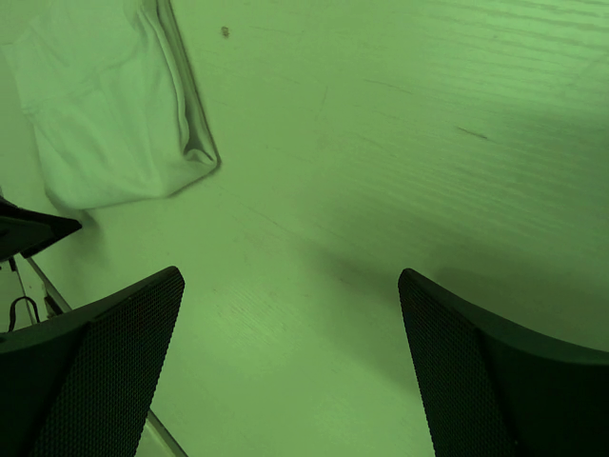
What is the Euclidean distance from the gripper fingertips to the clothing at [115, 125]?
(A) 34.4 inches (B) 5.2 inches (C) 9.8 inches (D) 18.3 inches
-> (C) 9.8 inches
